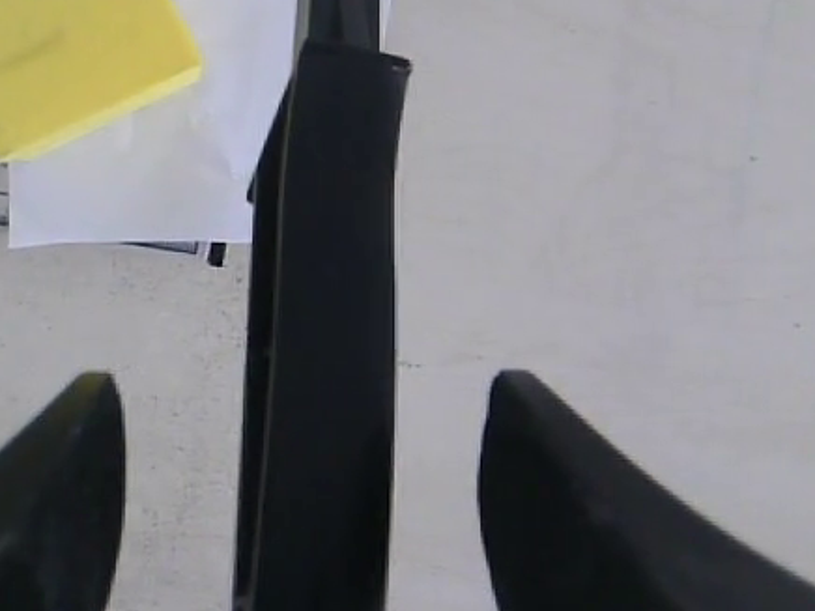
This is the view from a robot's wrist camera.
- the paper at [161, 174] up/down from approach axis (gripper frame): 0.028 meters down.
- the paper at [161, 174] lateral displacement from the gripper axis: 0.046 meters left.
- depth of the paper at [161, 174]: 0.299 meters.
